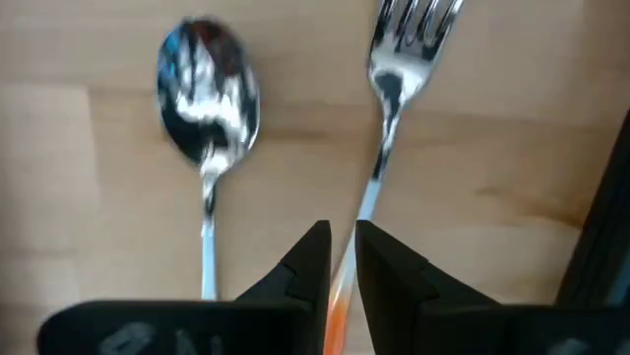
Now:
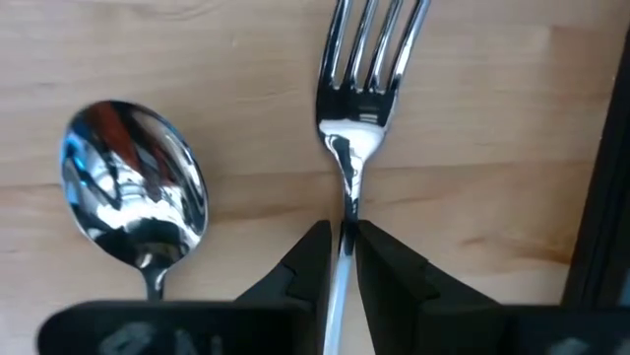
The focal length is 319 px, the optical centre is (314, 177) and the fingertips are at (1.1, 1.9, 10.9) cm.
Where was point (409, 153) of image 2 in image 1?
[444, 97]
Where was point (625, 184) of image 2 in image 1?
out of view
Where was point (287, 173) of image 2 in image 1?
[335, 103]
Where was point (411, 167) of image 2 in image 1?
[444, 110]
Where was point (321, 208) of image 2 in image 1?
[360, 139]
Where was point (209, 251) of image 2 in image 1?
[256, 165]
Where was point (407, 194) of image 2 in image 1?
[436, 136]
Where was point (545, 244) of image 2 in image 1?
[559, 205]
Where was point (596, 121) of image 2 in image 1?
[623, 92]
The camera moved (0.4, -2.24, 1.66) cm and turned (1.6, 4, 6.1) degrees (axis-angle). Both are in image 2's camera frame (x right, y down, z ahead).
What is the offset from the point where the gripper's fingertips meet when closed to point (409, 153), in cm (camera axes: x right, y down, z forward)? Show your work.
In image 1: (444, 97)
Lens distortion: small
With the camera's turn undone = (444, 97) rotated by (-1.6, -4, -6.1) degrees = (410, 96)
Parallax in y = 96 - 153 = -57 px
Pixels from centre = 96 - 177 = -81 px
Depth = (focal length · move down - pixels from centre · move ahead) / parallax = (319 · (-2.24) - (-81) · 1.66) / (-57) = (-714.56 - (-134.46)) / (-57) = -580.1 / (-57) = 10.2 cm
Right of the camera = (x - centre x) · depth / focal length = (409 - 314) · 10.2 / 319 = 3.0 cm
Down from the camera = (y - centre y) · depth / focal length = (153 - 177) · 10.2 / 319 = -0.8 cm
From the fingertips = (right, down, depth) - fingertips = (3.0, -0.8, 10.2) - (1.1, 1.9, 10.9) = (1.9, -2.7, -0.7) cm
Is that point where the fingertips would close? no
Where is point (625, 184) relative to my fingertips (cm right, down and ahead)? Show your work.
In image 1: out of view, so can't triangulate
Depth by eye ≈ 11.5 cm
Right of the camera ≈ 11.4 cm
Down from the camera ≈ 0.3 cm
From the fingertips = (right, down, depth) - fingertips = (11.4, 0.3, 11.5) - (1.1, 1.9, 10.9) = (10.3, -1.6, 0.6) cm
Is that point where the fingertips would close? no
